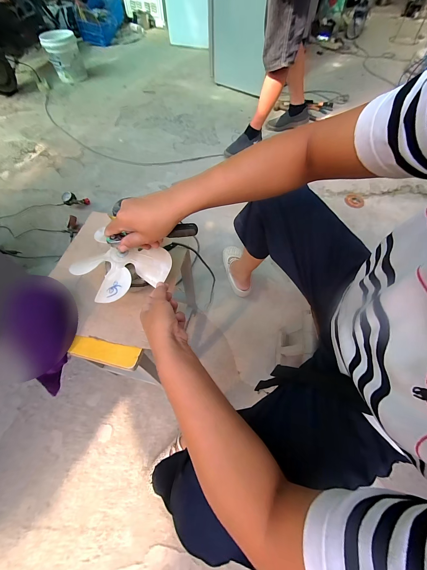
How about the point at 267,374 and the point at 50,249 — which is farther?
the point at 50,249

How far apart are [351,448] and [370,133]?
0.406m

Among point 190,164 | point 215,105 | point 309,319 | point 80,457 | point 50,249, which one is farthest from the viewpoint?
point 215,105

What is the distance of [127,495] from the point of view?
0.640 m

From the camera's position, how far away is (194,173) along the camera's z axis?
1.369 m

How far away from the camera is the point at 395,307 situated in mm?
230

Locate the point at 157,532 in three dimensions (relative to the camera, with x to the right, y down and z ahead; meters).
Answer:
(-0.146, 0.649, 0.601)

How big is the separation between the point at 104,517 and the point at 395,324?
846 millimetres

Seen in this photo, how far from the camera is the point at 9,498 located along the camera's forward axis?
24.68 inches

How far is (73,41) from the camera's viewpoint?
1.723m

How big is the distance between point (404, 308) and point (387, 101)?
0.659ft

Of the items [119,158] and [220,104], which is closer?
[119,158]

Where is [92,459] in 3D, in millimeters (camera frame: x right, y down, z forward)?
(-356, 513, 674)

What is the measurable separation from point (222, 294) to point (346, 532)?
2.661 feet

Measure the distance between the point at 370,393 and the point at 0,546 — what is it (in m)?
0.949

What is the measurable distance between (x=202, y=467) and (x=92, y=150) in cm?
174.5

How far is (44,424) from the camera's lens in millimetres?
718

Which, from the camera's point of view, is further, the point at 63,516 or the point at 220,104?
the point at 220,104

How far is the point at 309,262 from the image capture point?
548mm

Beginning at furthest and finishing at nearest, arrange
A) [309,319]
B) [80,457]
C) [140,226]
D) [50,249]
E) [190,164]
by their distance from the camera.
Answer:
[190,164]
[50,249]
[80,457]
[309,319]
[140,226]

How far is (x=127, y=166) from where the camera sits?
1.365 meters

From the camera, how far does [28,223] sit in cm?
110.3

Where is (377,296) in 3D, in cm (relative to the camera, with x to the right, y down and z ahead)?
(18.0, 1.2, 25.1)
